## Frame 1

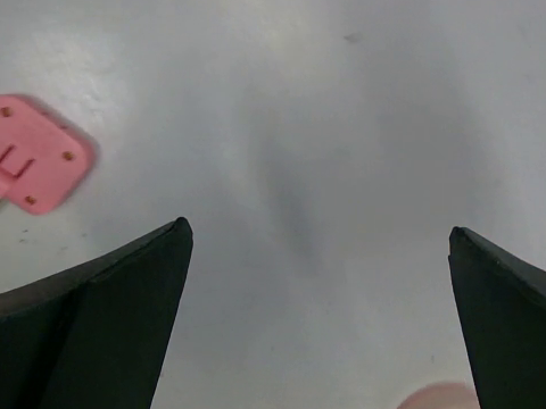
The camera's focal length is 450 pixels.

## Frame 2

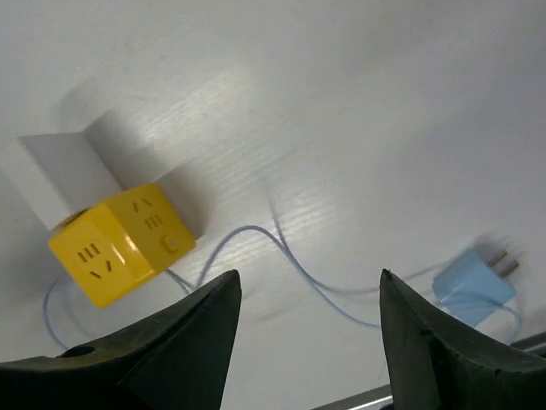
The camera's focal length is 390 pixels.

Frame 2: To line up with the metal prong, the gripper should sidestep right.
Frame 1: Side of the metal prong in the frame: left.
